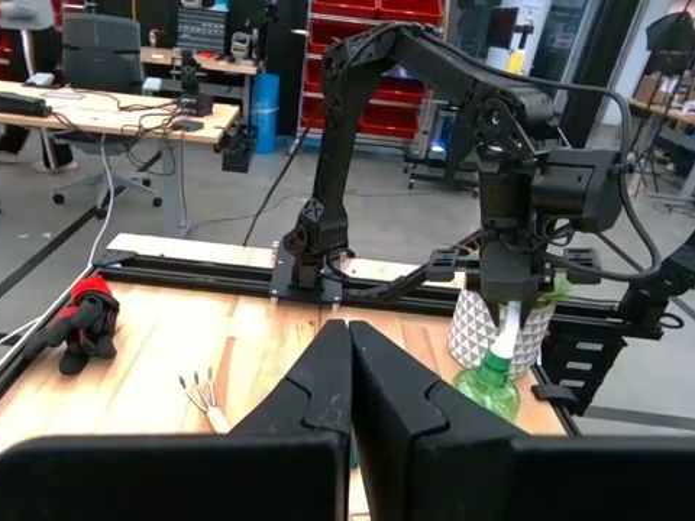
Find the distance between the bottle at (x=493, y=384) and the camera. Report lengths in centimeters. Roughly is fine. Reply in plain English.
The distance between the lens and the bottle at (x=493, y=384) is 58 cm.
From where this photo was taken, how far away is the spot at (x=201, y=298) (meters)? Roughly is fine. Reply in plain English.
The range from the camera to the spot at (x=201, y=298) is 0.78 m.
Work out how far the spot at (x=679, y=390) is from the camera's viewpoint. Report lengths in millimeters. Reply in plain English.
Looking through the camera, the spot at (x=679, y=390) is about 2186 mm away.
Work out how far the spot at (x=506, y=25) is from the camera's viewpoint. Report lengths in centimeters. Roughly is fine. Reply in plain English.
The spot at (x=506, y=25) appears at a camera distance of 380 cm.
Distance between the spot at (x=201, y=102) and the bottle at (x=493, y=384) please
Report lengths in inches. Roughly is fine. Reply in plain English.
As the crow flies, the spot at (x=201, y=102) to the bottle at (x=493, y=384) is 84 in.
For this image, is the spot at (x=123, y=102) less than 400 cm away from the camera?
Yes
